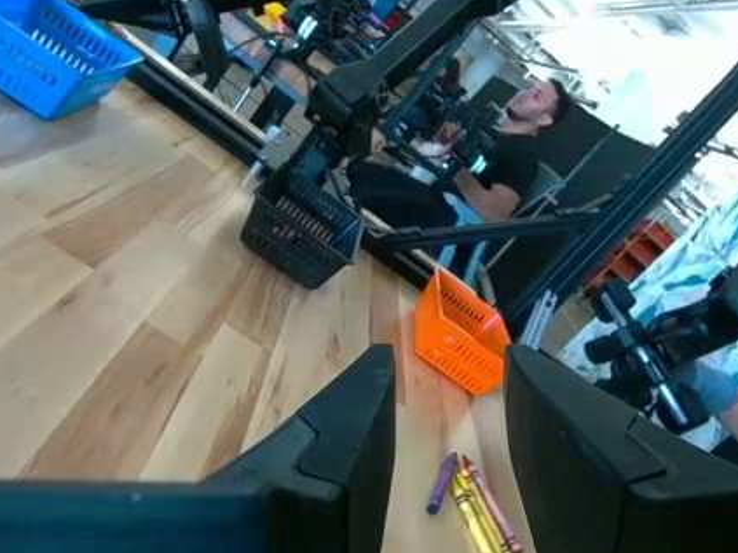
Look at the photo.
closest between point <280, 253> and point <417, 499> = point <417, 499>
closest between point <51, 374> and point <571, 264> = point <51, 374>
closest between point <98, 9> and point <478, 377> = point <98, 9>
point-to-point distance point <51, 374>–point <280, 253> (centimeters) = 27.0
distance camera to point <670, 360> (centimeters) = 53.7
dist point <417, 499> to point <98, 9> (centimeters) = 47.9
